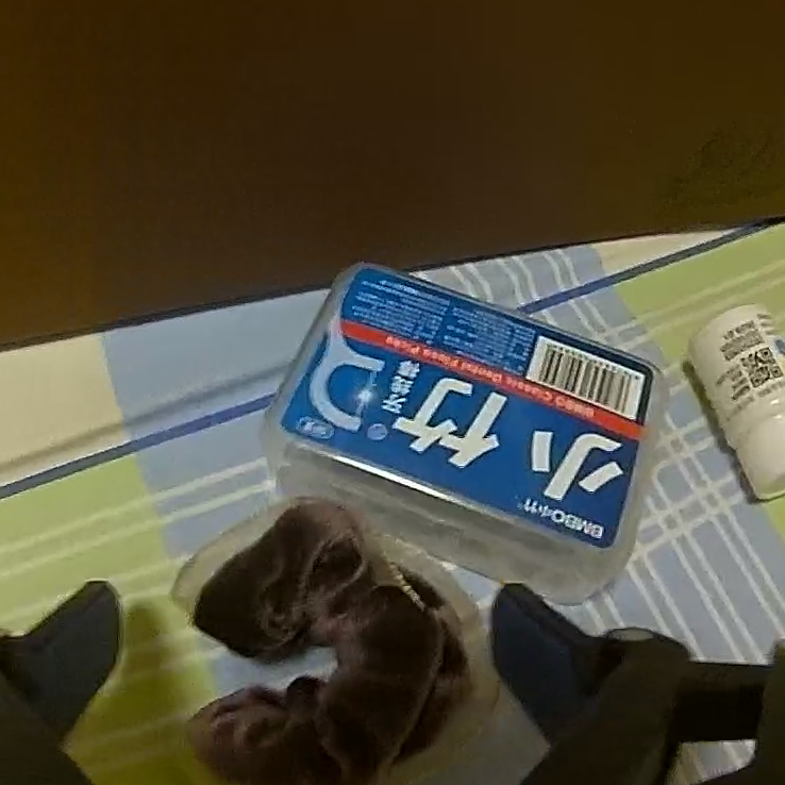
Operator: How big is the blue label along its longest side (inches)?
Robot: 3.0 inches
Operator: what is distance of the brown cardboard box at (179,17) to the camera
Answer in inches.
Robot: 5.3 inches
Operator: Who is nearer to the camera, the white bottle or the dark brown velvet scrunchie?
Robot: The dark brown velvet scrunchie
